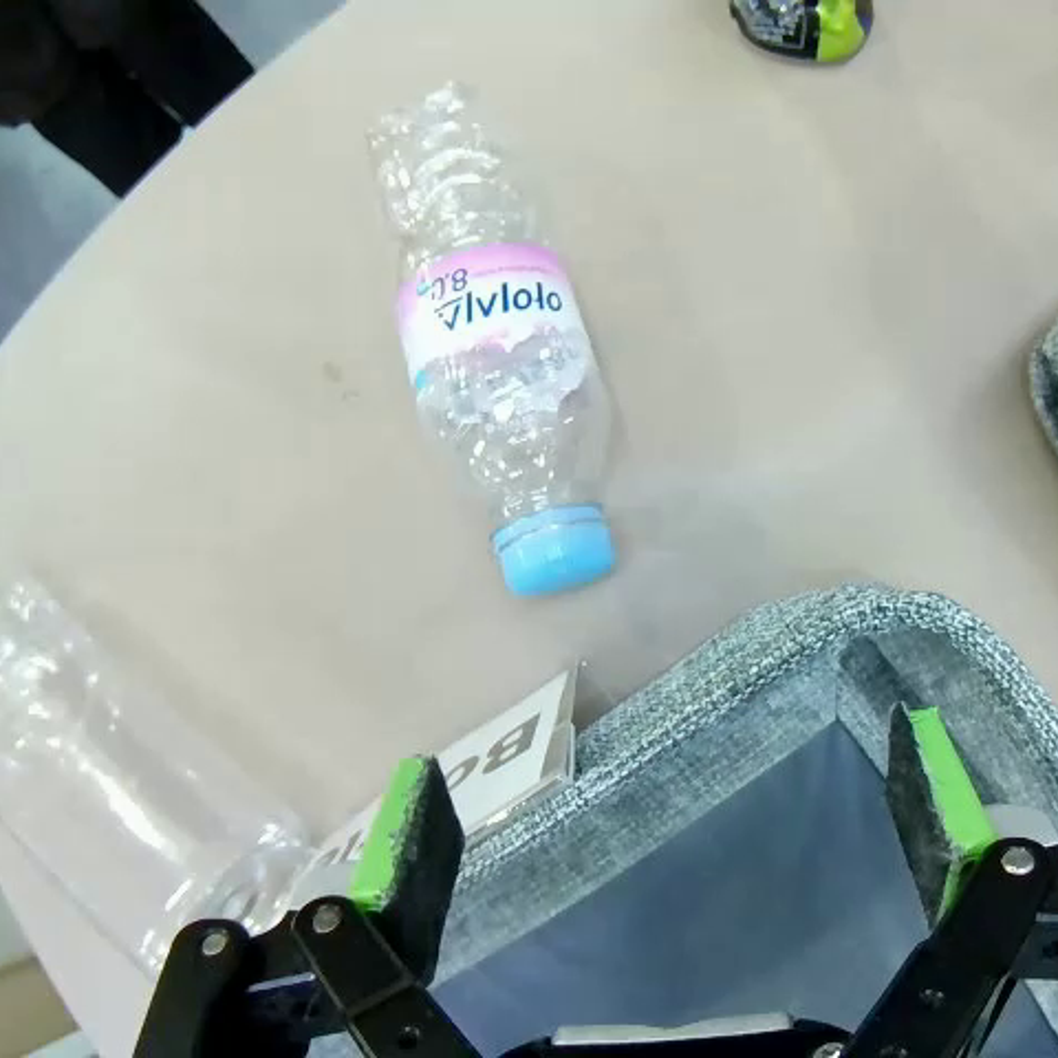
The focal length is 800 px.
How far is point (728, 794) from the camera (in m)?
0.24
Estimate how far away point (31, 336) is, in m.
0.31
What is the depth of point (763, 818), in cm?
23.4
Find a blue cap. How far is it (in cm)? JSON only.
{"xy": [556, 554], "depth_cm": 21.9}
